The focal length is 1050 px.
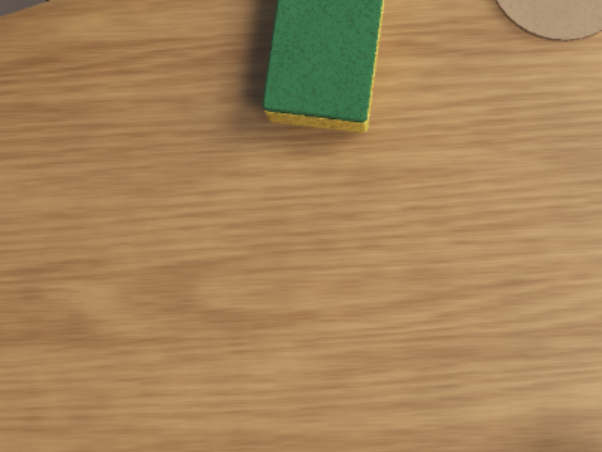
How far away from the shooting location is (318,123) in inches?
23.40

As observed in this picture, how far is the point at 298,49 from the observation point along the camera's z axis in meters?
0.581

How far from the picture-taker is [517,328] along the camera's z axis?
587mm

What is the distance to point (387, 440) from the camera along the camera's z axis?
585 millimetres

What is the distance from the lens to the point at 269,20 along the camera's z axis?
619 mm

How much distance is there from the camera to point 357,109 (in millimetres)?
574
